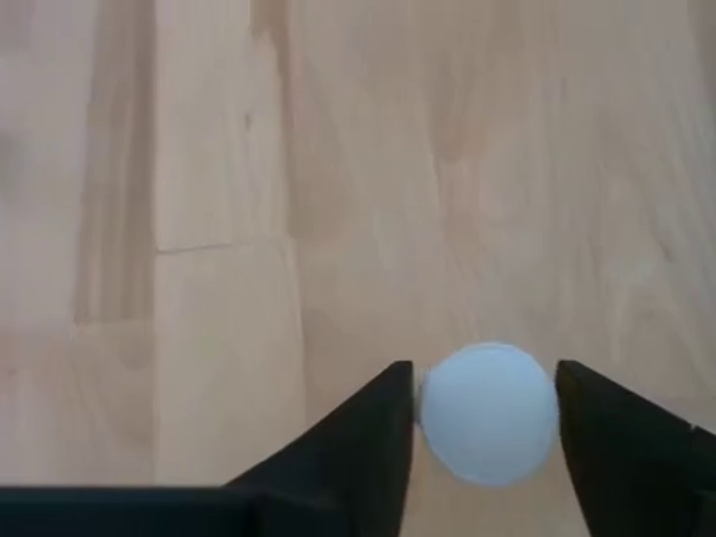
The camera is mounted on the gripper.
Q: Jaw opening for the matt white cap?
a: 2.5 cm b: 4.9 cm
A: a: 2.5 cm
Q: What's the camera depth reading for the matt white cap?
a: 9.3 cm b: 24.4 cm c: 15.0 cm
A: a: 9.3 cm
